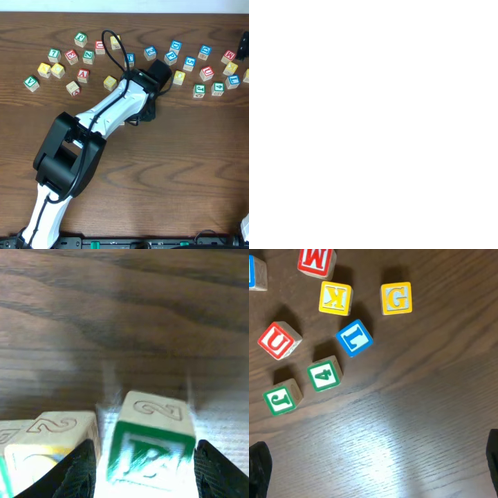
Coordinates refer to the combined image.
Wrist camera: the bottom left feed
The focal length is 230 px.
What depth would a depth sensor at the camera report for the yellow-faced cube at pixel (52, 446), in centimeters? 9 centimetres
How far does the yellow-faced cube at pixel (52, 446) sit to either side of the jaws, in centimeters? left 3 centimetres
